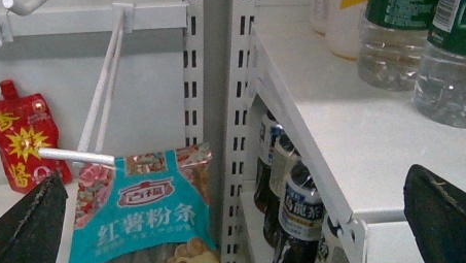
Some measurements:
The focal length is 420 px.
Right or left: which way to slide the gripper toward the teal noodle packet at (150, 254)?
left
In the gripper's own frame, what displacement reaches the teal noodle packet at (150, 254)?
59 millimeters to the left / 312 millimeters down / 235 millimeters forward
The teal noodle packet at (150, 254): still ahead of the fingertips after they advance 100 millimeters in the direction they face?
yes
